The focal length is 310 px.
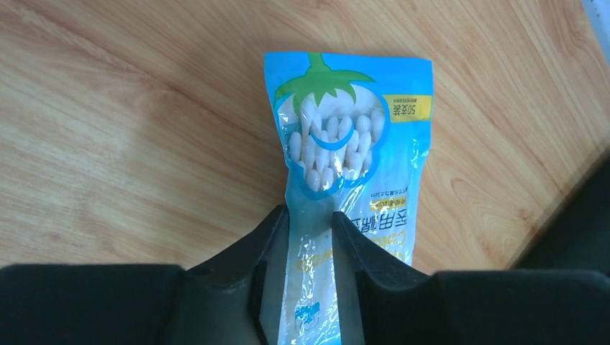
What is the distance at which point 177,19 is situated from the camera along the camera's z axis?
0.372 ft

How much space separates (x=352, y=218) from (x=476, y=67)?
0.12m

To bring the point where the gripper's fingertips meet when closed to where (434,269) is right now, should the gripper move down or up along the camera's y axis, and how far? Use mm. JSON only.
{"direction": "down", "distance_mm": 45}

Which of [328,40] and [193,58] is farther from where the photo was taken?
[328,40]

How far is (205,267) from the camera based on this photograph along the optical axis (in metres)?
0.08

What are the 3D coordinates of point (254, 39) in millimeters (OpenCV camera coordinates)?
(-23, -56, 126)

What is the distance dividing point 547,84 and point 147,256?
26.2 cm

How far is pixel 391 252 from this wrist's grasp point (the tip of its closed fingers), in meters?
0.05

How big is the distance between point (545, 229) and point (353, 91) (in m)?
0.23

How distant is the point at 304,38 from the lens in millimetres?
134

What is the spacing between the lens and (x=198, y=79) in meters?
0.12

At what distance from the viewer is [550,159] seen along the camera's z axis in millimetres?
232

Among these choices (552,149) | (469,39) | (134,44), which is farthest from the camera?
(552,149)

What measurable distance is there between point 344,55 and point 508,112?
13.5 centimetres

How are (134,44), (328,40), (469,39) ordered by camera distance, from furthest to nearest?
(469,39) → (328,40) → (134,44)

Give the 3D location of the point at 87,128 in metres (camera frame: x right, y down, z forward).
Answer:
(-0.080, -0.017, 0.110)

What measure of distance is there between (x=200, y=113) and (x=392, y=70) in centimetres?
8.5

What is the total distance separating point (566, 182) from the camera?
0.25 metres

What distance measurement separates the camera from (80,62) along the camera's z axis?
105 millimetres

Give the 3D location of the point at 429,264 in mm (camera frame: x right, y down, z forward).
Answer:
(79, 59, 205)

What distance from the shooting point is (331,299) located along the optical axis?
144 millimetres

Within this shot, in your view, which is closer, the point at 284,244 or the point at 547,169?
the point at 284,244

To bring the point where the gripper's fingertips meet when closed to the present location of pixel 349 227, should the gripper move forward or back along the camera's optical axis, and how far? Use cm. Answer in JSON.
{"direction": "back", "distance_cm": 3.7}

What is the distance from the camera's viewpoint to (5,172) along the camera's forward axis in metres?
0.10

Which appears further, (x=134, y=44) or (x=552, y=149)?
(x=552, y=149)

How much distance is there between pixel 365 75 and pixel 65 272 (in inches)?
4.84

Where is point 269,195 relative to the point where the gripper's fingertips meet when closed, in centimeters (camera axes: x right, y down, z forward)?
(-1.9, -0.9, -0.4)
